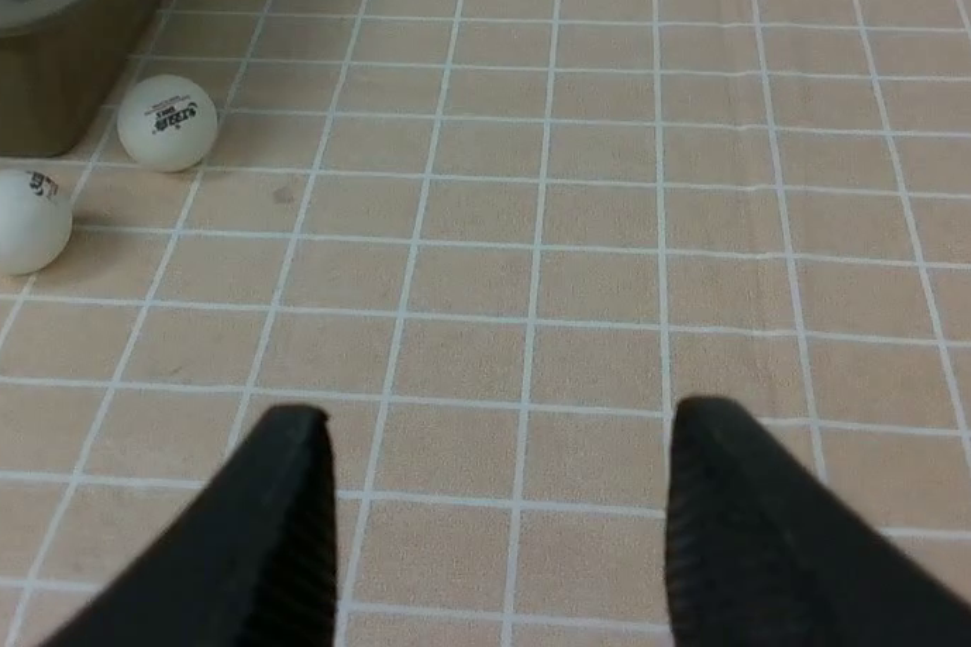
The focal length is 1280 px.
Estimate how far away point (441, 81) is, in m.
0.579
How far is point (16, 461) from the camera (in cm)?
42.4
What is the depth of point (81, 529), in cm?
40.3
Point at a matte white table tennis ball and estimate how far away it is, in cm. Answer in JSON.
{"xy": [164, 116], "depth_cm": 51.1}
